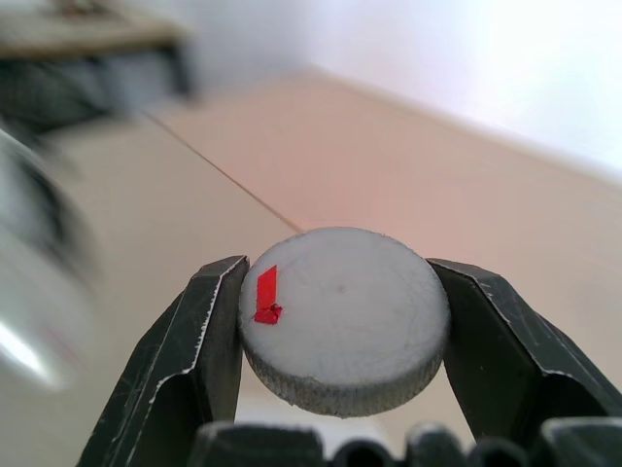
> What's the z-distance of the spot at [191, 279] from the camera? Answer in cm. Roughly is fine.
about 8cm
> The spot at [222, 324] — depth? Answer in cm. Roughly is fine.
about 7cm
> What's the length of the vector from the spot at [191, 279] to the spot at [496, 291]? Answer in cm. Roughly is fine.
about 6cm
> How far would I have to move to get from the spot at [222, 324] to the spot at [523, 336] in a straight line? Answer in cm. Roughly is fine.
about 5cm
> What's the depth of the spot at [496, 291] in this frame? Answer in cm. Roughly is fine.
about 7cm
